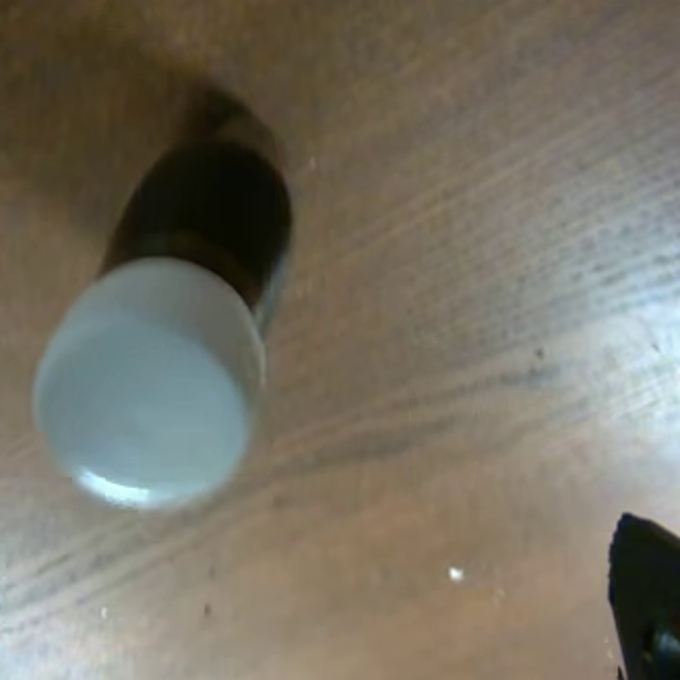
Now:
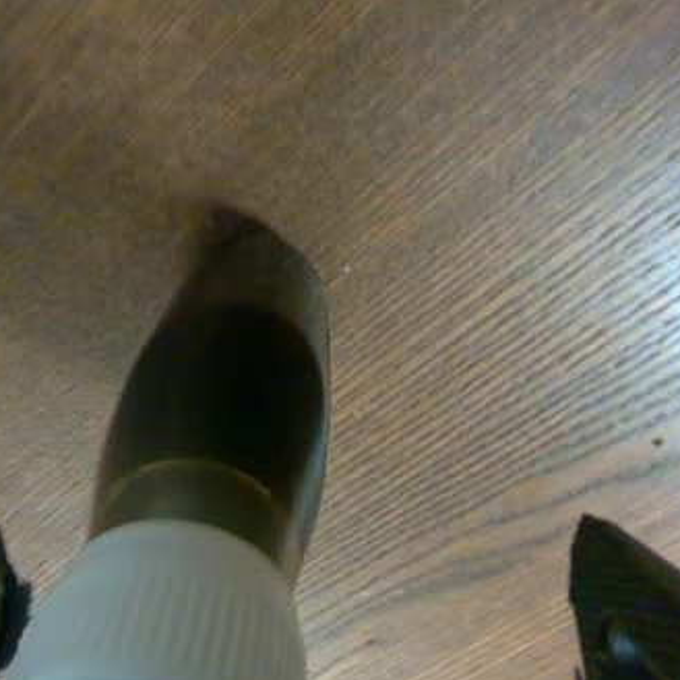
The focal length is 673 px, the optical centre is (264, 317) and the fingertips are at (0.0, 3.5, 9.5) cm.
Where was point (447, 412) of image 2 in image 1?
[375, 302]
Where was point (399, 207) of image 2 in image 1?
[365, 115]
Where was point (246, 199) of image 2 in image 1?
[238, 85]
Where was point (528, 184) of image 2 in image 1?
[471, 115]
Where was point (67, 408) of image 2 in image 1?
[48, 249]
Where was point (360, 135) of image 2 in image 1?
[343, 46]
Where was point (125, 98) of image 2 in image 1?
out of view
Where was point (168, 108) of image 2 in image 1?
out of view
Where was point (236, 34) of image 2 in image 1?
out of view
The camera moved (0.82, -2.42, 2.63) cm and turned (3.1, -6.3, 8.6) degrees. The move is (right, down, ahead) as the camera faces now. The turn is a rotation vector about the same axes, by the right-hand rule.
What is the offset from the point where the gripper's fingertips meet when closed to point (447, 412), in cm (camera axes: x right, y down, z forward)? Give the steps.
Match in image 1: (375, 302)
Lens distortion: small
Corrected for the turn = (375, 302) rotated by (-3.1, 6.3, -8.6) degrees = (452, 316)
Shift in y = 316 - 412 = -96 px
Pixels from centre = 316 - 317 = -1 px
Depth = (focal length * move down - pixels from centre * move ahead) / shift = (673 * (-2.42) - (-1) * 2.63) / (-96) = (-1628.66 - (-2.63)) / (-96) = -1626.03 / (-96) = 16.9 cm
Right of the camera = (x - centre x) * depth / focal length = (447 - 264) * 16.9 / 673 = 4.6 cm
Down from the camera = (y - centre y) * depth / focal length = (412 - 317) * 16.9 / 673 = 2.4 cm
Offset = (right, down, depth) - fingertips = (4.6, 2.4, 16.9) - (0.0, 3.5, 9.5) = (4.6, -1.1, 7.4) cm
Is that point where the fingertips would close? no
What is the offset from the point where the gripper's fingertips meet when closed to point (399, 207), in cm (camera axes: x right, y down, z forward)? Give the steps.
Match in image 1: (365, 115)
Lens distortion: small
Corrected for the turn = (365, 115) rotated by (-3.1, 6.3, -8.6) degrees = (411, 132)
Shift in y = 132 - 207 = -75 px
Pixels from centre = 132 - 317 = -185 px
Depth = (focal length * move down - pixels from centre * move ahead) / shift = (673 * (-2.42) - (-185) * 2.63) / (-75) = (-1628.66 - (-486.55)) / (-75) = -1142.11 / (-75) = 15.2 cm
Right of the camera = (x - centre x) * depth / focal length = (399 - 264) * 15.2 / 673 = 3.0 cm
Down from the camera = (y - centre y) * depth / focal length = (207 - 317) * 15.2 / 673 = -2.5 cm
Offset = (right, down, depth) - fingertips = (3.0, -2.5, 15.2) - (0.0, 3.5, 9.5) = (3.0, -6.0, 5.7) cm
Is that point where the fingertips would close? no
